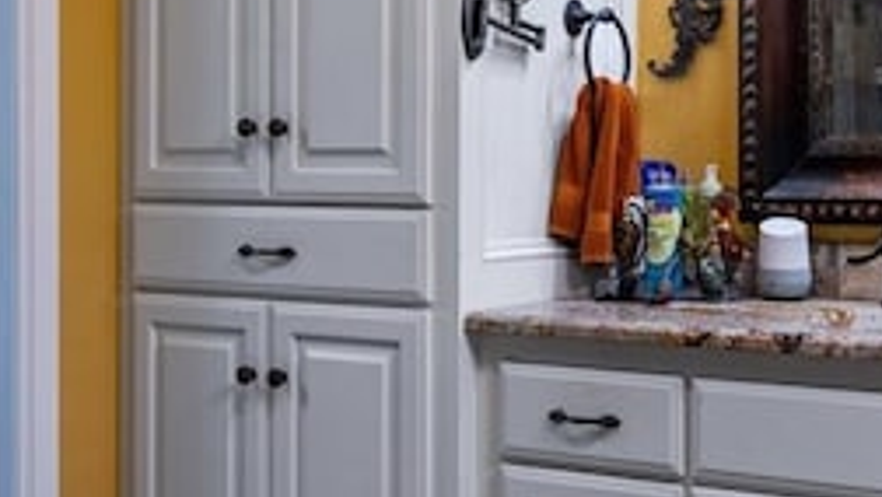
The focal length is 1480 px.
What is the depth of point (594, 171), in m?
2.621
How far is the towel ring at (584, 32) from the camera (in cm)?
271.1
